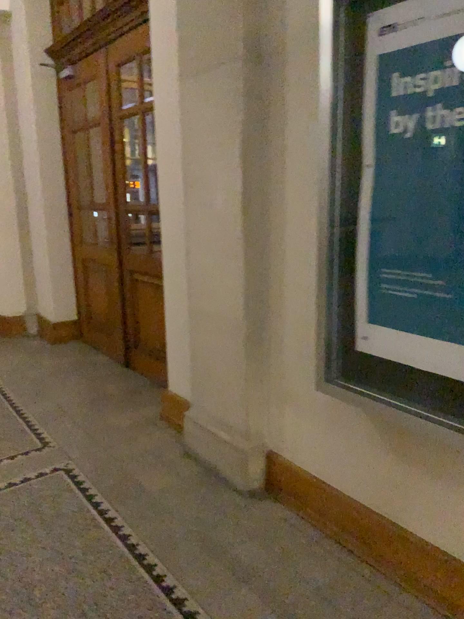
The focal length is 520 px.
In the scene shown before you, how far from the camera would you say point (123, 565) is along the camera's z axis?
2.14m

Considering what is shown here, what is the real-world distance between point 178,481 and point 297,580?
0.91 meters

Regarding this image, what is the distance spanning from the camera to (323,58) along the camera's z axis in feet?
5.94

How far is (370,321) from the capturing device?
1904 mm

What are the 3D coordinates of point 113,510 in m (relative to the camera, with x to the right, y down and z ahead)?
(-0.57, 1.01, 2.51)

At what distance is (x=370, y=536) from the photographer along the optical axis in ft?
6.97

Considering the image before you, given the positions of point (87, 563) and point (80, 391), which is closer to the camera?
point (87, 563)

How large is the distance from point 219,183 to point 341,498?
1.54 m

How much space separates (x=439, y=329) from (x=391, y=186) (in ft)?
1.66

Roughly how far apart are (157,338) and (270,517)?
1.98 m

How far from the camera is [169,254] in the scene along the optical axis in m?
3.20

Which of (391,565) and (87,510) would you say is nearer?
(391,565)

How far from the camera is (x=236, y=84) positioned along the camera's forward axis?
2.31 metres

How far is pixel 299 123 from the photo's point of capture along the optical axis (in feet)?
7.23

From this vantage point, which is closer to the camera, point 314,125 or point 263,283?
point 314,125

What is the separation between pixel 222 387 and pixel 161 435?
803 mm

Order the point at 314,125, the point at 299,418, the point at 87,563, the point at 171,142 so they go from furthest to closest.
the point at 171,142 → the point at 299,418 → the point at 87,563 → the point at 314,125

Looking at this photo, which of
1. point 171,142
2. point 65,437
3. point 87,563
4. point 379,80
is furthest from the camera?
point 65,437

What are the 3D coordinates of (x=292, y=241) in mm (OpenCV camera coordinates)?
(280, -277, 2348)

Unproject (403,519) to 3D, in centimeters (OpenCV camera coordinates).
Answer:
(67, 84, 200)

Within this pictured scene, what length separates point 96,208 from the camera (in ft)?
15.1

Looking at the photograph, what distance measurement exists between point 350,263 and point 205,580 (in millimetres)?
1370

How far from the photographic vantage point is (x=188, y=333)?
3105 mm
